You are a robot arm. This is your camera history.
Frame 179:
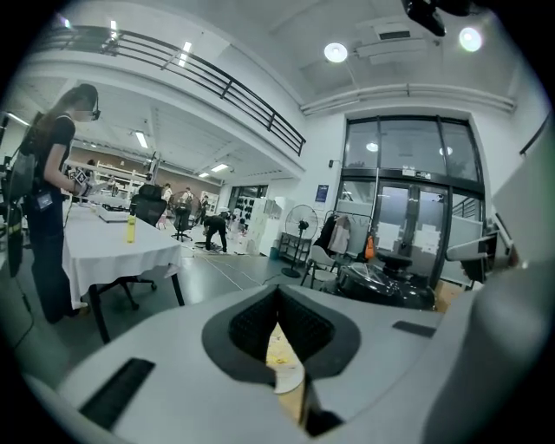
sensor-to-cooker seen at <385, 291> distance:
17cm
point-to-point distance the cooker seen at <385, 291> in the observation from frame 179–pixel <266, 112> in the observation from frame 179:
367cm
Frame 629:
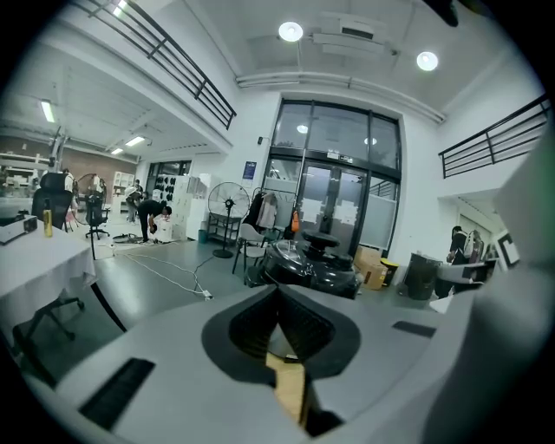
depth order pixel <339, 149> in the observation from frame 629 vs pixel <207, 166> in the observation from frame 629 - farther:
pixel <207, 166> in the observation from frame 629
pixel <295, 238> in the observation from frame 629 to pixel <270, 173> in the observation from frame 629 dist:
183cm
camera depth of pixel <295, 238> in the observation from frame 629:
325cm
